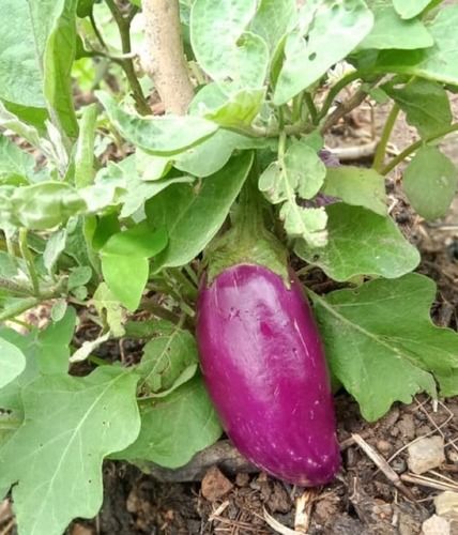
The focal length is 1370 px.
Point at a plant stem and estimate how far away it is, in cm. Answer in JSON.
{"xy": [29, 260], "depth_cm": 87.5}
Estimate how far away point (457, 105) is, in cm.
120.0
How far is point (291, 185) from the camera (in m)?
0.856
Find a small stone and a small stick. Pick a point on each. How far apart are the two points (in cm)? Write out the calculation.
Small stone: at (426, 454), depth ≈ 92.6 cm
Small stick: at (383, 465), depth ≈ 92.8 cm
Offset in the image plane ≈ 3.0 cm
Depth offset = 92.8 − 92.6 = 0.2 cm
Straight-line distance = √(offset in the image plane² + depth offset²) = √(3.0² + 0.2²) = 3.0 cm
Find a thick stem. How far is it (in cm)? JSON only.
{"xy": [385, 138], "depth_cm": 108.9}
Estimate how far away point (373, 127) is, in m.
1.215
